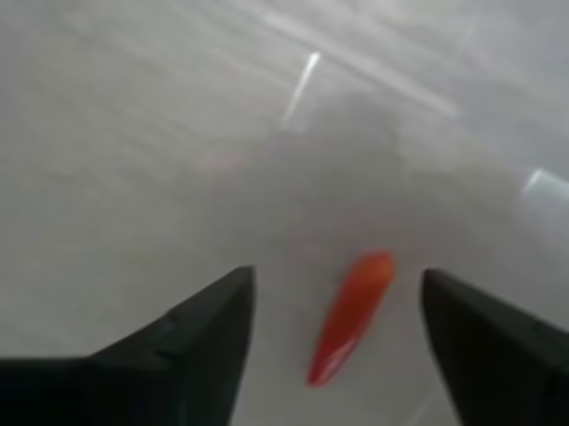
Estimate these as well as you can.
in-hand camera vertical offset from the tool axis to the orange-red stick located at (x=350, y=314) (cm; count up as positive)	-2.3
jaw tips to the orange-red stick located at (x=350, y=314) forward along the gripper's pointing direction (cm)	1.7
